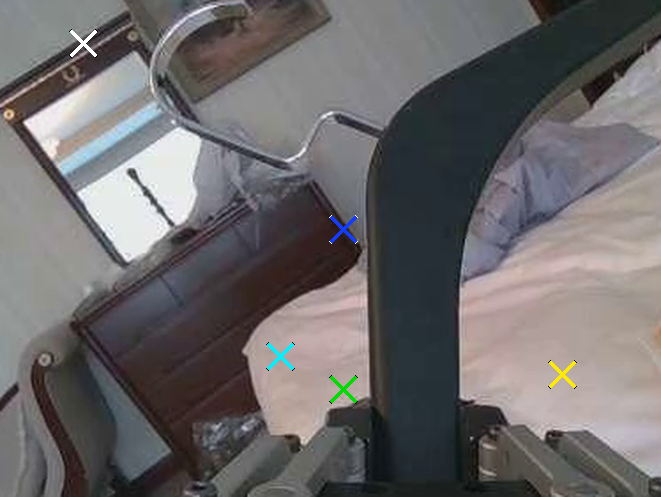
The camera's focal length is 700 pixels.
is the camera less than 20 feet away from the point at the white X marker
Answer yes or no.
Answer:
yes
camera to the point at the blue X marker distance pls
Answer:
~9.9 feet
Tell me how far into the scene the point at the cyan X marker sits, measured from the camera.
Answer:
~4.0 feet
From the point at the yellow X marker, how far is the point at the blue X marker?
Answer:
~8.1 feet
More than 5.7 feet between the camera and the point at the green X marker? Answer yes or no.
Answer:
no
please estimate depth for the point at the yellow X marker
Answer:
~1.8 feet
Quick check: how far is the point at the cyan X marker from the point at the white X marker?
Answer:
~8.2 feet
